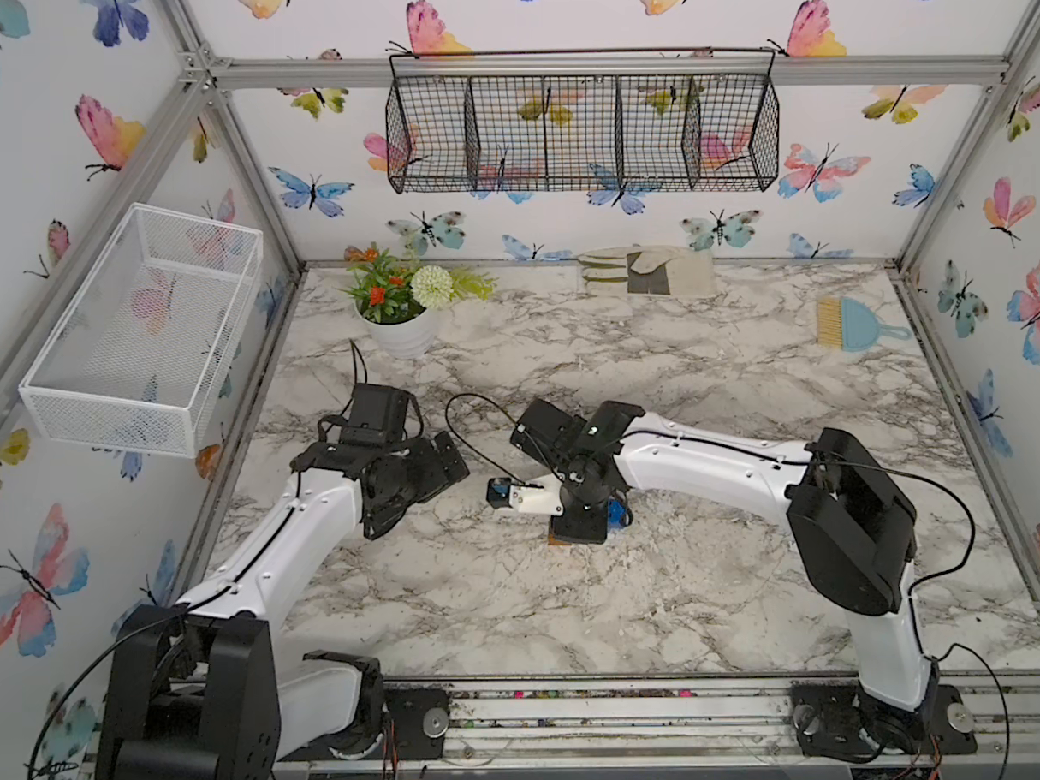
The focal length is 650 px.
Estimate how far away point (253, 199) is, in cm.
111.0
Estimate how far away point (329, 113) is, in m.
1.030
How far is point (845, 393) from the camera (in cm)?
105.4
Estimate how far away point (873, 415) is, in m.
1.022
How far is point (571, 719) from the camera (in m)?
0.765
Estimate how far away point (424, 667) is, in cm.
79.8
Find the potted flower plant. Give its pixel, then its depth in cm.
(396, 300), 98.0 cm
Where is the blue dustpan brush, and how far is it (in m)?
(846, 324), 1.138 m
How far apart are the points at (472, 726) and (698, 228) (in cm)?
88.1
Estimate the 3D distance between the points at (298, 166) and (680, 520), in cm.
85.4
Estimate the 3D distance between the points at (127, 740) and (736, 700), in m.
0.636
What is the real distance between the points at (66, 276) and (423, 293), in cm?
43.0
